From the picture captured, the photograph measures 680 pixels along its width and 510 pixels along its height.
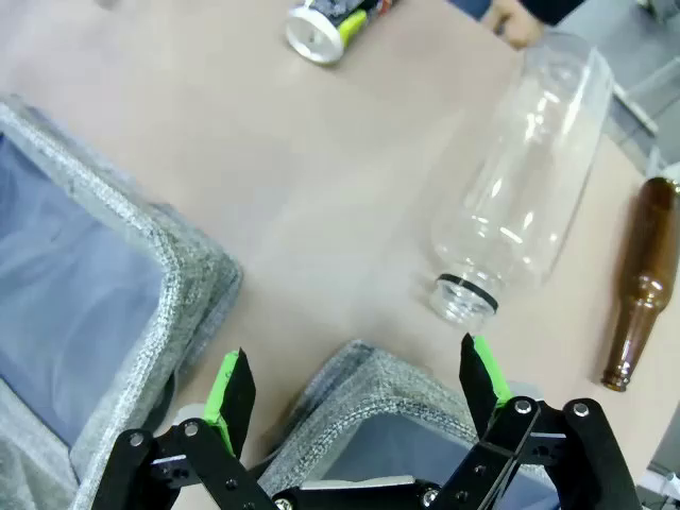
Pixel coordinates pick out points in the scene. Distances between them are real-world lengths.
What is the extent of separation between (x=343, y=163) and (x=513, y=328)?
17.3 centimetres

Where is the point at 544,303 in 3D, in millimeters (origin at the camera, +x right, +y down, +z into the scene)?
(158, 32, 270)

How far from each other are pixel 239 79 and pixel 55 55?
188 millimetres

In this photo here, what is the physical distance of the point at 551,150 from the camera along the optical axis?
0.21 meters

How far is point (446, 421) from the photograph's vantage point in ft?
0.47

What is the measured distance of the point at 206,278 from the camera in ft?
0.57

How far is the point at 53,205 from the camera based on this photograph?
0.23m

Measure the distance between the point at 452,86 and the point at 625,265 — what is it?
0.711 ft

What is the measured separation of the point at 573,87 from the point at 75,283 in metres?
0.37

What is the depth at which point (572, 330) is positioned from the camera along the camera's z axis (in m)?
0.27

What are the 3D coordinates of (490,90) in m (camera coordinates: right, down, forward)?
(0.125, -0.143, 0.284)

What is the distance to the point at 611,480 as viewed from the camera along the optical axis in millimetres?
62

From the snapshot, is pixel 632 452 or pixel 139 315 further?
pixel 632 452

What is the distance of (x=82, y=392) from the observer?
0.713ft

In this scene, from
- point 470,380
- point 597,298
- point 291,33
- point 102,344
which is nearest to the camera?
point 470,380

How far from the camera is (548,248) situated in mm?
203

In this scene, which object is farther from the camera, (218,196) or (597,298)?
(597,298)
